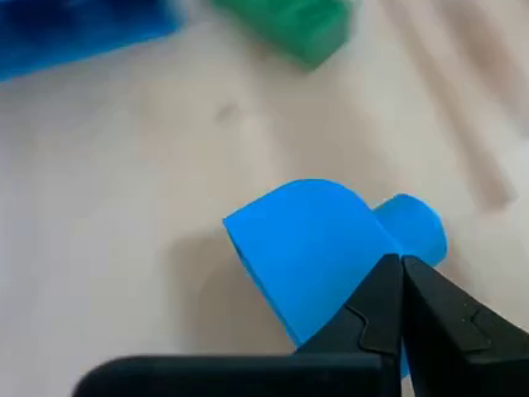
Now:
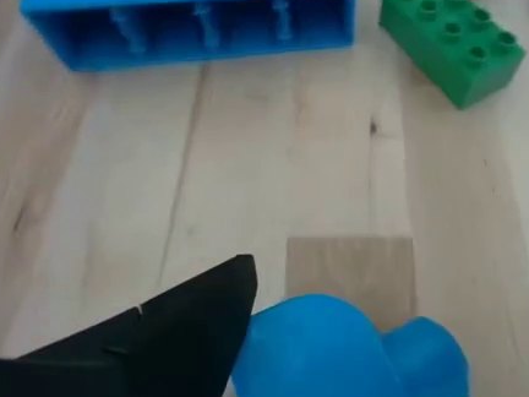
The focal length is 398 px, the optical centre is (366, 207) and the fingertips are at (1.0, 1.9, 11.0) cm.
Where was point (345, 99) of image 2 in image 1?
[191, 84]
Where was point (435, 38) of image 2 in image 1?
[266, 6]
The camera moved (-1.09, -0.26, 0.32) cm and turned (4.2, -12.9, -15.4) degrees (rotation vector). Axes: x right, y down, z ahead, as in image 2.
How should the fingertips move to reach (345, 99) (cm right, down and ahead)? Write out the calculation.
In image 1: (191, 84)
Lens distortion: small, but there's too little parallax to triangulate reliably
Depth by eye: about 18.0 cm
Right of the camera = (x - centre x) * depth / focal length = (345 - 366) * 18.0 / 398 = -0.9 cm
Down from the camera = (y - centre y) * depth / focal length = (99 - 207) * 18.0 / 398 = -4.9 cm
Offset = (right, down, depth) - fingertips = (-0.9, -4.9, 18.0) - (1.0, 1.9, 11.0) = (-1.9, -6.8, 7.0) cm
Between the fingers? no
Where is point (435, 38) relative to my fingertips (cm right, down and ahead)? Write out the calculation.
In image 1: (266, 6)
Lens distortion: small
Corrected for the turn = (266, 6) rotated by (-4.2, 12.9, 15.4) degrees = (408, 37)
Parallax in x = 408 - 435 = -27 px
Pixels from centre = 408 - 366 = 42 px
Depth = (focal length * move right - pixels from centre * move ahead) / parallax = (398 * (-1.09) - 42 * 0.32) / (-27) = (-433.82 - 13.44) / (-27) = -447.26 / (-27) = 16.6 cm
Right of the camera = (x - centre x) * depth / focal length = (435 - 366) * 16.6 / 398 = 2.9 cm
Down from the camera = (y - centre y) * depth / focal length = (38 - 207) * 16.6 / 398 = -7.0 cm
Offset = (right, down, depth) - fingertips = (2.9, -7.0, 16.6) - (1.0, 1.9, 11.0) = (1.9, -8.9, 5.6) cm
Between the fingers? no
